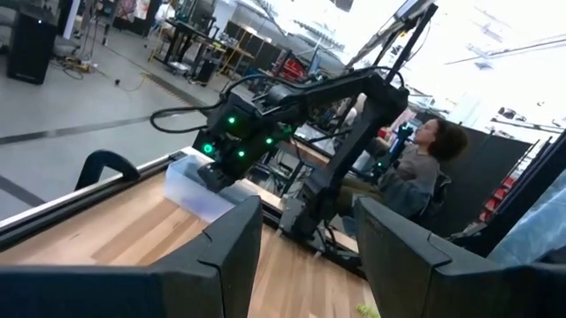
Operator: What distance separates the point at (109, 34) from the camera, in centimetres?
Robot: approx. 557.7 cm
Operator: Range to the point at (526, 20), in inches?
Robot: approx. 139.6 in
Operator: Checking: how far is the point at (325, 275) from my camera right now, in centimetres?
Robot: approx. 63.3 cm
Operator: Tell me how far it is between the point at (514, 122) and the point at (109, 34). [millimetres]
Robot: approx. 7209 mm
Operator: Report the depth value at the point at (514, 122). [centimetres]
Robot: approx. 412.3 cm
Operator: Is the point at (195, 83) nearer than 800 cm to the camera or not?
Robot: yes
